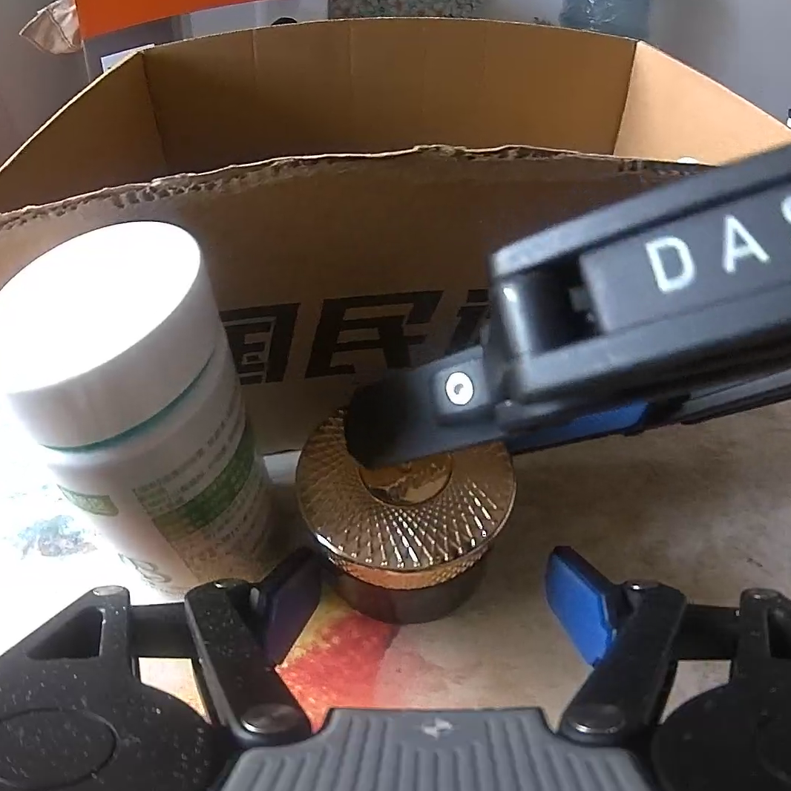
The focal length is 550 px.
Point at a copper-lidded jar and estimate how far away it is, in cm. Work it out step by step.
Pixel: (403, 536)
Edges: (298, 503), (491, 542)
Apparent size = √((491 - 298)² + (542 - 503)²) = 197 px
Actual size ≈ 4.9 cm
Depth = focal length · actual size / apparent size = 550 · 4.9 / 197 = 13.7 cm
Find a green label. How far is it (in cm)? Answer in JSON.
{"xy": [102, 505], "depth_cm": 10.0}
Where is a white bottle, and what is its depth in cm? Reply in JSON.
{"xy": [106, 352], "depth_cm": 8.1}
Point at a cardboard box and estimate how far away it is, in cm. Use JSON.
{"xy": [346, 244], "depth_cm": 13.5}
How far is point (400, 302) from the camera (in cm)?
15.4
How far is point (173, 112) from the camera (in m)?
0.270
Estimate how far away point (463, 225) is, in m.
0.136
